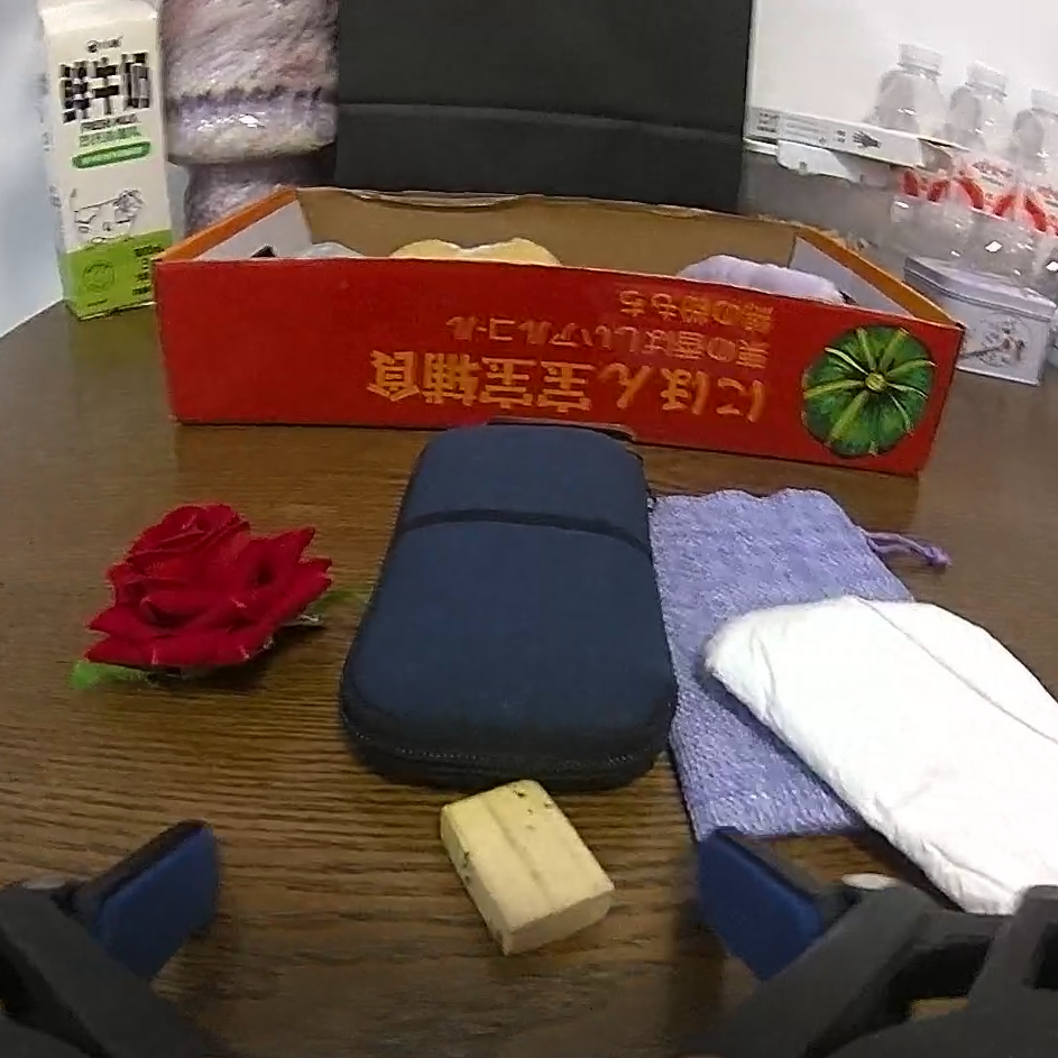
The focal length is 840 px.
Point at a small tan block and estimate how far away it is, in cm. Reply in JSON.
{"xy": [527, 881], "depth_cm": 14.8}
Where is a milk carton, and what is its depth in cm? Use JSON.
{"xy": [102, 146], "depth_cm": 42.9}
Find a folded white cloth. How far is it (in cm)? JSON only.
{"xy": [913, 735], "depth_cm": 17.4}
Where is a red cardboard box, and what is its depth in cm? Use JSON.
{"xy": [555, 365], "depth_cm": 31.0}
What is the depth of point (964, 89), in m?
0.464
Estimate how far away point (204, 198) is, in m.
0.497
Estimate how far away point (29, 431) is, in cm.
34.2
